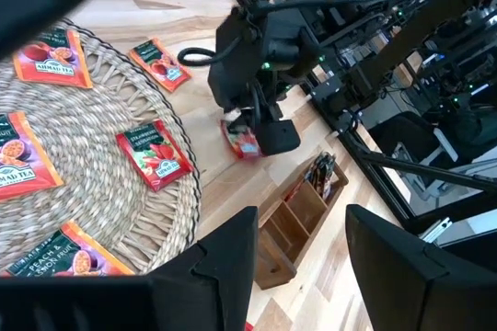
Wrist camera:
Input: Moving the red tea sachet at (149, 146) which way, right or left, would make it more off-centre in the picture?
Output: Left.
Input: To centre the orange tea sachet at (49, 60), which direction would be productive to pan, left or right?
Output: Left.
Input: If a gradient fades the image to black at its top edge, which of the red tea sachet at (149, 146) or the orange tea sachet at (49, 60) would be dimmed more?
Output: The orange tea sachet.
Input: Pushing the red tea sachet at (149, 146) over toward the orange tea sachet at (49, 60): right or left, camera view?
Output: Left.
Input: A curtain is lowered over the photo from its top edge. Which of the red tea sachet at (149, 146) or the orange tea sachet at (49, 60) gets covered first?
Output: The orange tea sachet.
